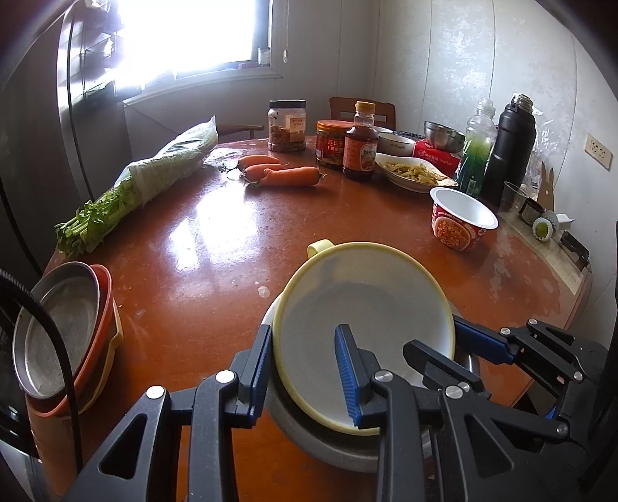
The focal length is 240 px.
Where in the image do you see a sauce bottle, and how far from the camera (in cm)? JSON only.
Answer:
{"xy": [361, 143], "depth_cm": 37.1}

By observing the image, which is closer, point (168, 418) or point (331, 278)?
point (168, 418)

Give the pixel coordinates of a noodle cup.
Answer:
[462,218]

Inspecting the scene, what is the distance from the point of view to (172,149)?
374 mm

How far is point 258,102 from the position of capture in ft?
3.60

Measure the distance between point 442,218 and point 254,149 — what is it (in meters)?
0.51

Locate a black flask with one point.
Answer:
(509, 147)

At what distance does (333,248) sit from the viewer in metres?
0.14

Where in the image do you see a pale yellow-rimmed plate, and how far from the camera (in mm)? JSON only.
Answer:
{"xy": [359, 320], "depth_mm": 155}

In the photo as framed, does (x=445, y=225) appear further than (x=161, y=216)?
No

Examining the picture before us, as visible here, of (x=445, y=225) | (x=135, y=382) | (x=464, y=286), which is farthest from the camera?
(x=445, y=225)

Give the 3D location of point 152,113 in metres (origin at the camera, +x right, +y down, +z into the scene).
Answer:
(-0.849, -0.860, 0.887)

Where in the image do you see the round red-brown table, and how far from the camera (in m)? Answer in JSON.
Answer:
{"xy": [216, 247], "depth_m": 0.262}

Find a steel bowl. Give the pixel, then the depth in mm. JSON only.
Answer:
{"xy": [328, 444], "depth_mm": 91}

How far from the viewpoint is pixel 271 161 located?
17.41 inches

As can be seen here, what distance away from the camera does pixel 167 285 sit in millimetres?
215

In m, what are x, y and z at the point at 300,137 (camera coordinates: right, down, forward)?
(-0.015, -0.336, 0.539)

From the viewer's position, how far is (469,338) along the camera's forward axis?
12.0cm

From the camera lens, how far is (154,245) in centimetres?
26.1

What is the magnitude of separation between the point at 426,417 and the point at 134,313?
24.4 cm

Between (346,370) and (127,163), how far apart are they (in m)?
1.42

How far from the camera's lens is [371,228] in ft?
0.99

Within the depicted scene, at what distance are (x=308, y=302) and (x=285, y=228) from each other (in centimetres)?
17.0
